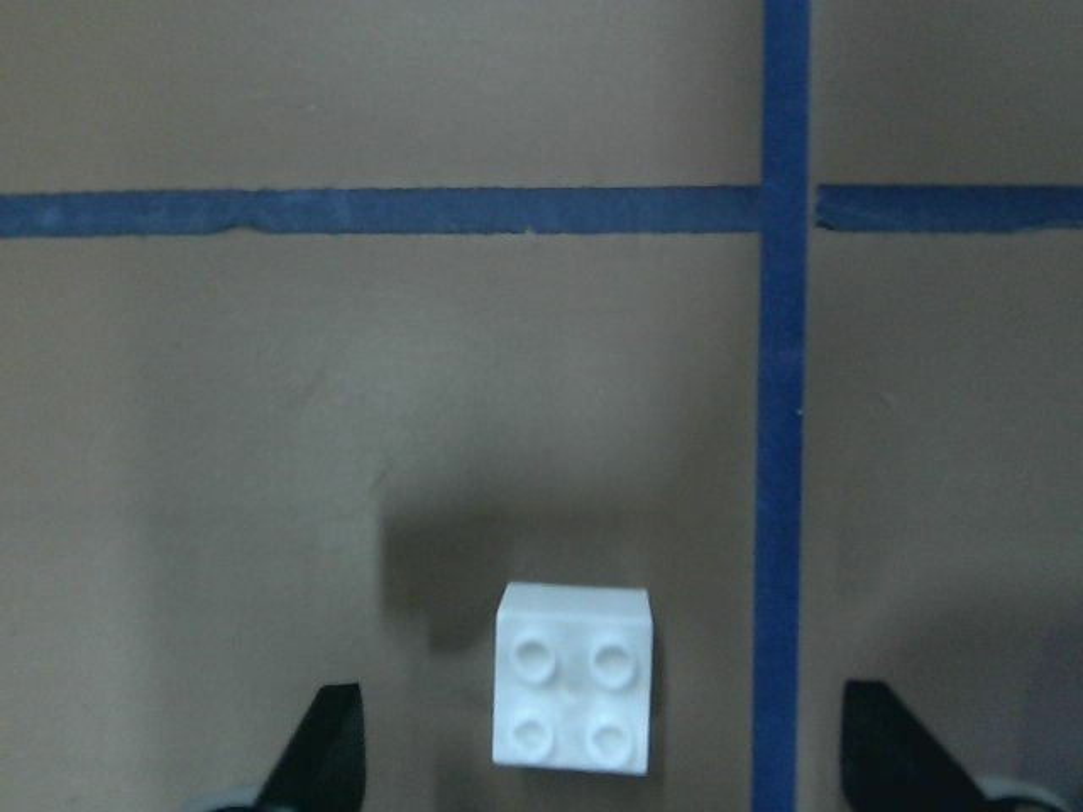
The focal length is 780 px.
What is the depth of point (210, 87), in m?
0.156
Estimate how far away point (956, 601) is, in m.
0.157
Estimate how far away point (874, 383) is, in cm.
15.3
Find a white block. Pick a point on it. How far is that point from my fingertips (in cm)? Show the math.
Where the fingertips would meet: at (606, 690), depth ~ 16.0 cm
White block: at (572, 643), depth ~ 15.0 cm
Forward = object depth - fingertip depth = 15.0 - 16.0 = -1.0 cm
Right of the fingertips ~ -0.7 cm
Down from the fingertips ~ -1.2 cm
Straight-line distance = sqrt(forward**2 + right**2 + down**2) = sqrt((-1.0)**2 + (-0.7)**2 + (-1.2)**2) = 1.7 cm
